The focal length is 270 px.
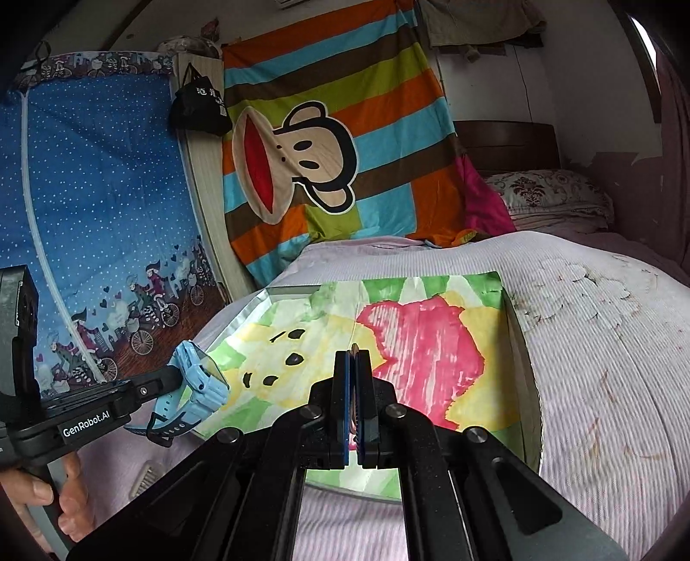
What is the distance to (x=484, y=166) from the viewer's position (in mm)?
1180

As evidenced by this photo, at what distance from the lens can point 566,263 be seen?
0.913 feet

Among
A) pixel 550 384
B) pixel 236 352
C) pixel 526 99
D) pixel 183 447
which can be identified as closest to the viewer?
pixel 550 384

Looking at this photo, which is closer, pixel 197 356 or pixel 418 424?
pixel 418 424

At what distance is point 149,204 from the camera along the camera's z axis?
776mm

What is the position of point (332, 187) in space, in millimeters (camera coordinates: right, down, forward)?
(-74, -525, 1277)

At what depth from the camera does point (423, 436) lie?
64 millimetres

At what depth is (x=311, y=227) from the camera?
1207mm

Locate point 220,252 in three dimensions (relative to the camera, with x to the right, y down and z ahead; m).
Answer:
(-0.660, -0.202, 1.266)

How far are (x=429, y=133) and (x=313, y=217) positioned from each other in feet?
2.364

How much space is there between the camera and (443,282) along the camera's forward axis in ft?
1.018

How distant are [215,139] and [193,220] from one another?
0.498 metres

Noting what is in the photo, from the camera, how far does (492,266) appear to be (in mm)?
337

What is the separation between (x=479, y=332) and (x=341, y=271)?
245 mm

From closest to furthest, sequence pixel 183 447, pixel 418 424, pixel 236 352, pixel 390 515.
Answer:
1. pixel 418 424
2. pixel 390 515
3. pixel 183 447
4. pixel 236 352

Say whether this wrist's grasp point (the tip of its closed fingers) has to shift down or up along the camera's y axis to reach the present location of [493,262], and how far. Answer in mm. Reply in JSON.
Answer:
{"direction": "up", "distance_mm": 78}

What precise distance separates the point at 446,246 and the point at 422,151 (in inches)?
22.91

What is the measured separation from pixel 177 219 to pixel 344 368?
113.3 centimetres

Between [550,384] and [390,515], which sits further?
[550,384]

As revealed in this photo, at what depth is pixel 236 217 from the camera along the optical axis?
128.0cm

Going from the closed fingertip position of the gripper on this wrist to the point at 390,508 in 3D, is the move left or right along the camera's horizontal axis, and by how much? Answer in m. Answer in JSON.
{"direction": "right", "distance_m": 0.029}

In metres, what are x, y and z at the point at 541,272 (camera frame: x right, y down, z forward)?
(0.261, -0.026, 0.284)

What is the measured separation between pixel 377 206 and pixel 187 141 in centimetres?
102.6

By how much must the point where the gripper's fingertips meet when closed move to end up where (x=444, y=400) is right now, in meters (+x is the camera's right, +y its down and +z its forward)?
(0.087, 0.062, 0.085)

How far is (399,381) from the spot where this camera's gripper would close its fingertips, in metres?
0.137

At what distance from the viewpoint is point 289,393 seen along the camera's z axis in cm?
26.0

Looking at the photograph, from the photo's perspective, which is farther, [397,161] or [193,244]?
[397,161]
